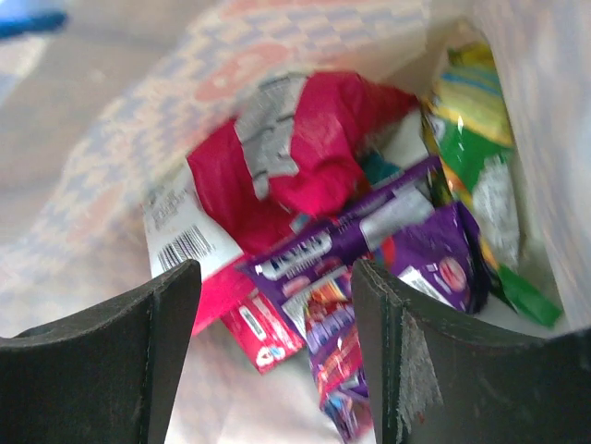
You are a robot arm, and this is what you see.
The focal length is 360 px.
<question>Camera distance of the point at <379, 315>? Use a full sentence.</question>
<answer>Along the camera's viewing axis, the point at <379, 315> is 10.7 cm out.</answer>
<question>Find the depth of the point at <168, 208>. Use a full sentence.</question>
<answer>In this image, the depth of the point at <168, 208> is roughly 24.2 cm.</answer>
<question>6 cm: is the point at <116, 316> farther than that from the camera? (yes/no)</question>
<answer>Yes</answer>
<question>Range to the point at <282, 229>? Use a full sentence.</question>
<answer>Along the camera's viewing axis, the point at <282, 229> is 23.8 cm out.</answer>
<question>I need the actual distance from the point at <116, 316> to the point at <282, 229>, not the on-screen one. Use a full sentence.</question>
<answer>distance from the point at <116, 316> to the point at <282, 229> is roughly 15.8 cm</answer>
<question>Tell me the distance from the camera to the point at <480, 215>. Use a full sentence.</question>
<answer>The camera sees the point at <480, 215> at a depth of 20.6 cm.</answer>
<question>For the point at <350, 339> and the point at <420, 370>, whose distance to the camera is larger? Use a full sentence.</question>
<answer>Between the point at <350, 339> and the point at <420, 370>, the more distant from the lens is the point at <350, 339>.</answer>
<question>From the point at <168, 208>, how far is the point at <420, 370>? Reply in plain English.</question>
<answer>Straight-line distance, the point at <168, 208> to the point at <420, 370>: 20.4 cm.</answer>
